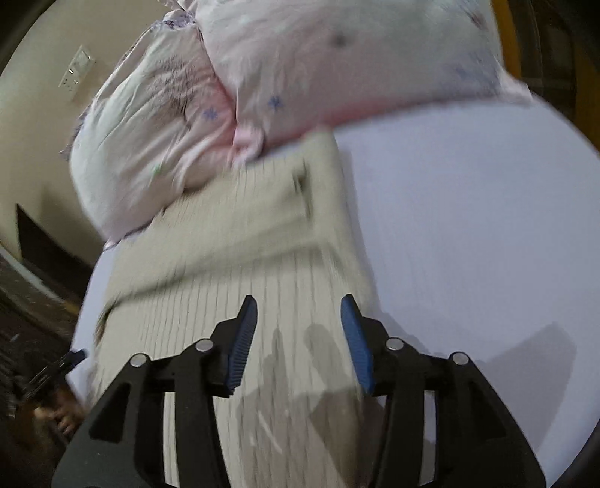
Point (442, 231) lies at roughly 0.153 meters from the camera.
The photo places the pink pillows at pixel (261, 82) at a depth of 0.234 meters.
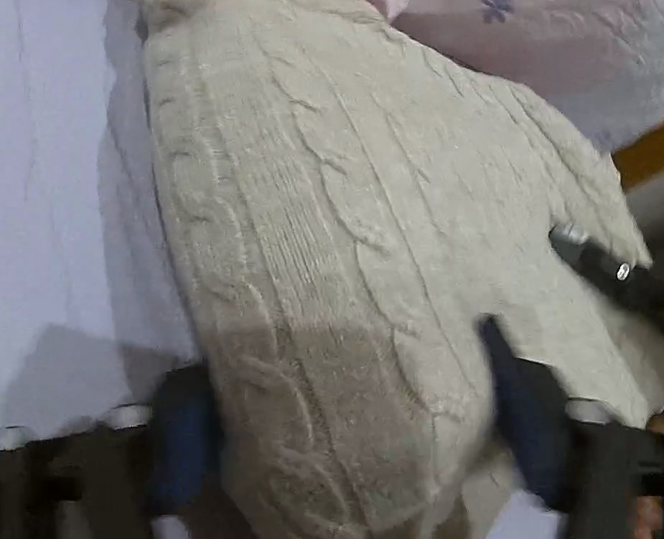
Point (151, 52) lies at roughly 0.119 meters from the camera.
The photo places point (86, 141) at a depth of 0.106 meters.
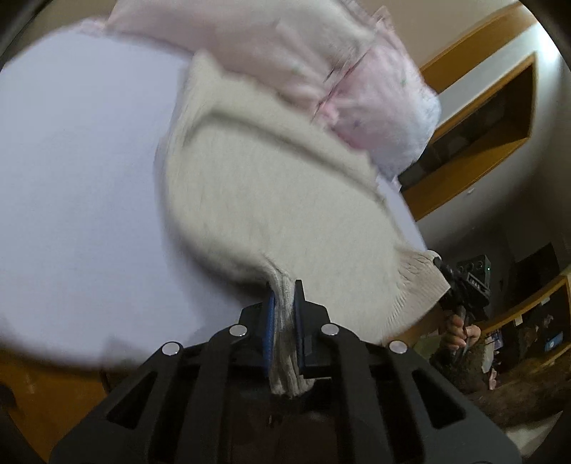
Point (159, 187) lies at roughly 0.111 meters from the camera.
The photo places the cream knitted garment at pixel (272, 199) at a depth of 0.180 meters.
